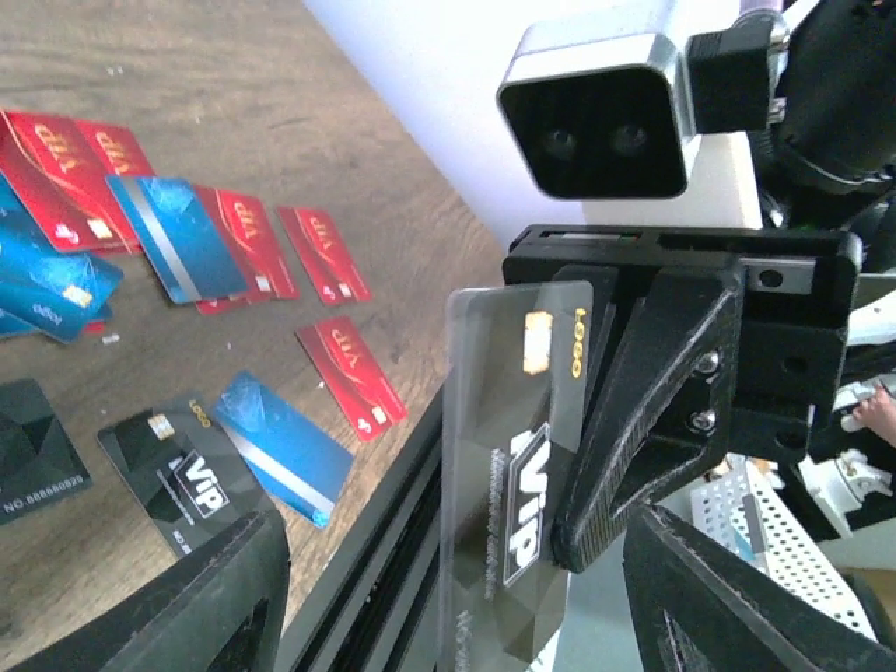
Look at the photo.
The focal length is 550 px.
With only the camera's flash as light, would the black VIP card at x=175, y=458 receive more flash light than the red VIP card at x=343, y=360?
Yes.
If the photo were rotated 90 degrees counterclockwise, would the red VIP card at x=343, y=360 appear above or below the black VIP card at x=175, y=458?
Above.
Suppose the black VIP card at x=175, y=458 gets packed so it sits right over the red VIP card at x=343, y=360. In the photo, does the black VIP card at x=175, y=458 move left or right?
Right.
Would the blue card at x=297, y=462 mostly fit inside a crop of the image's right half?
No.
